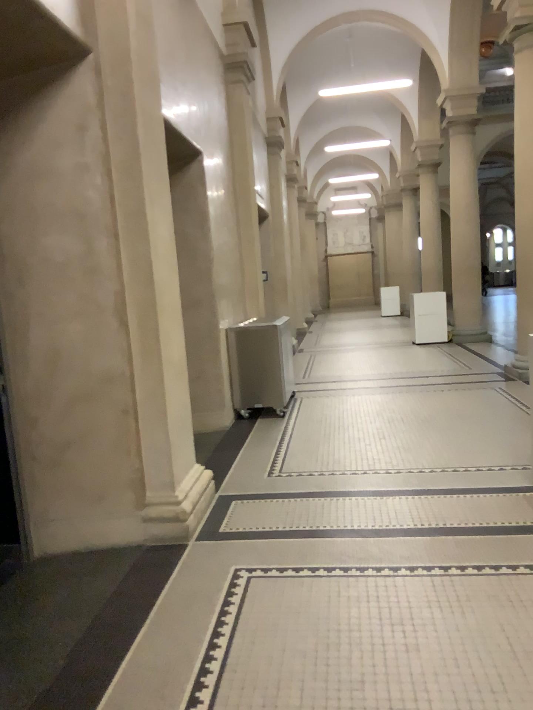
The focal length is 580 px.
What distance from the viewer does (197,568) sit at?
303cm

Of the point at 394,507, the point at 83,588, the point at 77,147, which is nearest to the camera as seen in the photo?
the point at 83,588

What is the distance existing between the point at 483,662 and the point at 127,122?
10.3ft

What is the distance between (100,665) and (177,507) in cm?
125

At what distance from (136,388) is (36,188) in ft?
3.97

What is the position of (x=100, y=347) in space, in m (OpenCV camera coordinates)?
(-0.94, -0.03, 3.27)

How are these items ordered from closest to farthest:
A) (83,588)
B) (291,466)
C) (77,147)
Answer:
(83,588)
(77,147)
(291,466)

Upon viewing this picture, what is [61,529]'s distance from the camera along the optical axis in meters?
3.34

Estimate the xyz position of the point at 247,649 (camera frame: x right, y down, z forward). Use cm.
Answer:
(-8, 118, 233)

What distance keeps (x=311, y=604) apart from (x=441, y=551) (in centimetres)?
80

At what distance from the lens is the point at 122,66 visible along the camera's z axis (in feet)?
10.7

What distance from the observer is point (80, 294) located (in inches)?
127

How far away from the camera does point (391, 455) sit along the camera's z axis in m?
4.62

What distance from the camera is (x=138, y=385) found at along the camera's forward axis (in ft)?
11.0

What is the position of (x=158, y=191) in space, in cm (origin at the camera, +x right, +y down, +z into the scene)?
(-63, -93, 337)

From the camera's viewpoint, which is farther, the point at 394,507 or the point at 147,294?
the point at 394,507

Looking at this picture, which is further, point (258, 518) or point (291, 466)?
point (291, 466)

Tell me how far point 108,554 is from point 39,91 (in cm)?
254

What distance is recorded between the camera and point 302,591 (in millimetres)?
2738

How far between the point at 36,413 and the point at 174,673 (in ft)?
5.42

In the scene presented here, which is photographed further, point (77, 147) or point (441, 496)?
point (441, 496)

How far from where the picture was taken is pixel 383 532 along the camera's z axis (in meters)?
3.28

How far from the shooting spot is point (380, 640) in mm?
2318
